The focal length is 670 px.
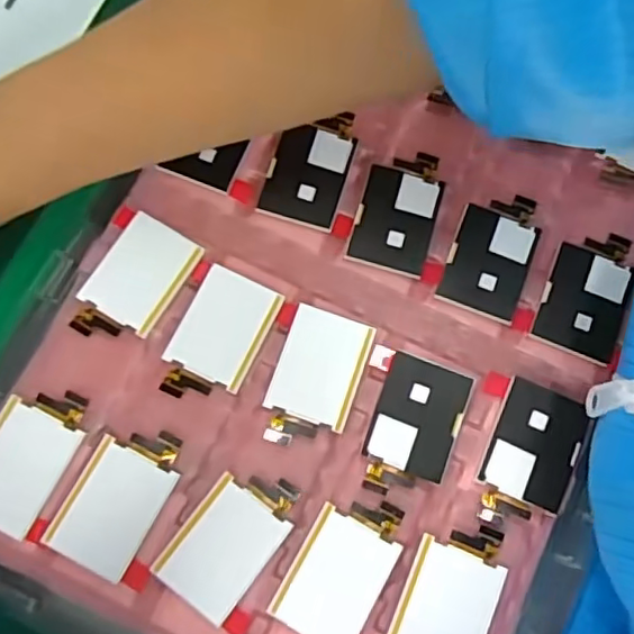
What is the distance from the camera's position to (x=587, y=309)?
0.288 meters

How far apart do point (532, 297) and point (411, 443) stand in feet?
0.282

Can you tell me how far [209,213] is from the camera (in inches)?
11.95

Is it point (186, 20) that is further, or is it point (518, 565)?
point (518, 565)

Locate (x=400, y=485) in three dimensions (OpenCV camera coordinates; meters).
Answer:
(0.034, 0.068, 0.270)

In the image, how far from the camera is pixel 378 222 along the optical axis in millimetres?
297

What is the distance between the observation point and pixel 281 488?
0.876ft

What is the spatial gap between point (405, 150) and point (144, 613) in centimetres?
22.7

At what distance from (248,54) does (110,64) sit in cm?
5.0

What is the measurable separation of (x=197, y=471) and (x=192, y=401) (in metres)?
0.029

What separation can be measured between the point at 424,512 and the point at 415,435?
0.031 meters

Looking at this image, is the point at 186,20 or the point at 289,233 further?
the point at 289,233

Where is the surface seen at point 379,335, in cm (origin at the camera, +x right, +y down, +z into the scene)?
(2.7, 0.8, 29.2)

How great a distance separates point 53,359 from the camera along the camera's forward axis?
0.277 m

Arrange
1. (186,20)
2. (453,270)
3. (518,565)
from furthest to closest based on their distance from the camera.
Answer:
(453,270) > (518,565) > (186,20)

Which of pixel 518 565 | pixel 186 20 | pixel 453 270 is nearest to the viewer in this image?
pixel 186 20

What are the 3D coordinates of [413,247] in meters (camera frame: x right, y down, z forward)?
(0.043, -0.031, 0.295)

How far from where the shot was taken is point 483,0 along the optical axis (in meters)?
0.196

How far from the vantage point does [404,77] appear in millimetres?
239

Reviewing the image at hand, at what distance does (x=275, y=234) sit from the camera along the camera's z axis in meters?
0.303

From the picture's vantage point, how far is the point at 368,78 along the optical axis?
0.240m

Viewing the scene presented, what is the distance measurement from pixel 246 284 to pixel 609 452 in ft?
0.526
